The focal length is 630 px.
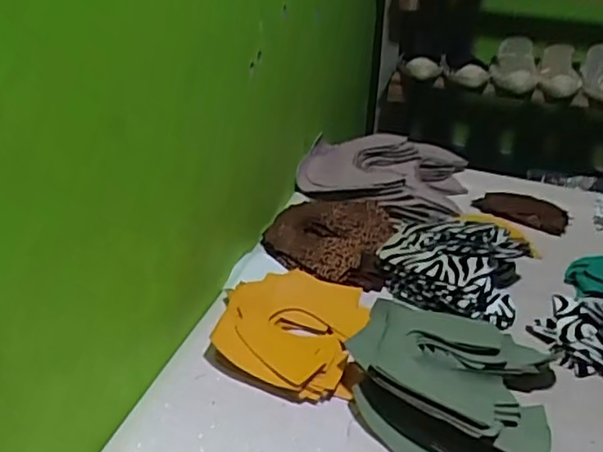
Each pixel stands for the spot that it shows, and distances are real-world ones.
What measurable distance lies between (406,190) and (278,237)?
239 mm

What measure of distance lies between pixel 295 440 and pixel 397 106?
2.853ft

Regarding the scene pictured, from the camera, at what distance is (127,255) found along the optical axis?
0.611 metres

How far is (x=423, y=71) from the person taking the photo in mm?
1229

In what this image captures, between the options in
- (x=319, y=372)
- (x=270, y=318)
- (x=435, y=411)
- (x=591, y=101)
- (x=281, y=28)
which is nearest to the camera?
(x=435, y=411)

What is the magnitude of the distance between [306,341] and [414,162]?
45.6 cm

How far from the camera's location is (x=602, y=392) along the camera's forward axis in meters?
0.701

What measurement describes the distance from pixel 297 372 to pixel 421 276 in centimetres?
22.7

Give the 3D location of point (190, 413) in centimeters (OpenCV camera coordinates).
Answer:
(-11.2, 19.0, 63.0)

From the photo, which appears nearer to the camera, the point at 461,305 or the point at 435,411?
the point at 435,411

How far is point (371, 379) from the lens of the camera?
630 millimetres

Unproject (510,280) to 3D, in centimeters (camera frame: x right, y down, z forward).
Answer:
(27.9, 7.3, 84.7)

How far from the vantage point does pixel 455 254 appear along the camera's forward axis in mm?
850

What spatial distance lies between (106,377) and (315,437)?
8.40 inches

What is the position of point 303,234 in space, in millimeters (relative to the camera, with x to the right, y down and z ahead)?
(3, 12, 891)

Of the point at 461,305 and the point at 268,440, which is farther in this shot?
the point at 461,305

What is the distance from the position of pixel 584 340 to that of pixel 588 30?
0.948m

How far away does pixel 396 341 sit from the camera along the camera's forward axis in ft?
2.181

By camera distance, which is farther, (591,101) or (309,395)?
(591,101)

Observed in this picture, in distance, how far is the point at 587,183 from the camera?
3.951 ft

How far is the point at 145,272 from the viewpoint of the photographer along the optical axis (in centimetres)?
62.3

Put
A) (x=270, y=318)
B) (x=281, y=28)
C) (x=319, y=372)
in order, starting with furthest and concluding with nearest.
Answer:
(x=281, y=28) → (x=270, y=318) → (x=319, y=372)

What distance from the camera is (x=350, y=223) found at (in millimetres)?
917
